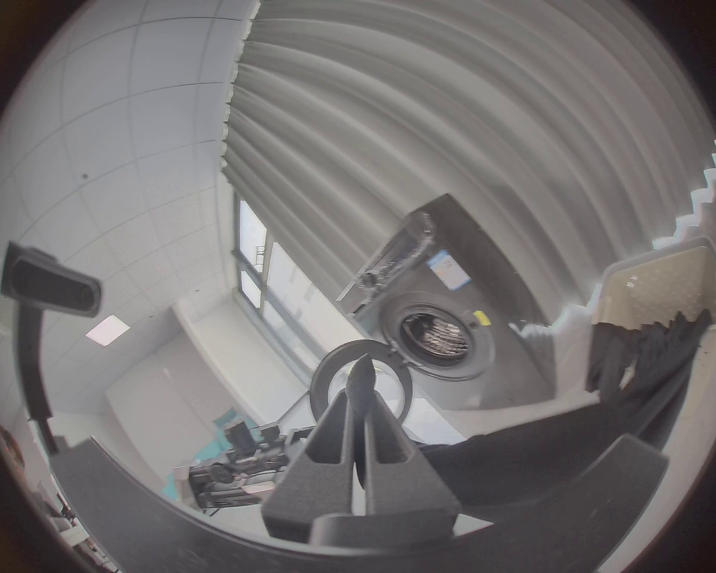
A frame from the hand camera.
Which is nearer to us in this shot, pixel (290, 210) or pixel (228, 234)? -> The closer one is pixel (290, 210).
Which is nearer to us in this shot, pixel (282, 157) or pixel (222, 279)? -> The closer one is pixel (282, 157).
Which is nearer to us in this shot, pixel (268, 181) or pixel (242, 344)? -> The closer one is pixel (268, 181).
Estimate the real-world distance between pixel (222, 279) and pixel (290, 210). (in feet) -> About 9.4ft.
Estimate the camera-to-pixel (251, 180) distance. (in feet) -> Roughly 4.9ft.
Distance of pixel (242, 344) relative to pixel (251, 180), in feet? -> About 10.9ft, straight-line.
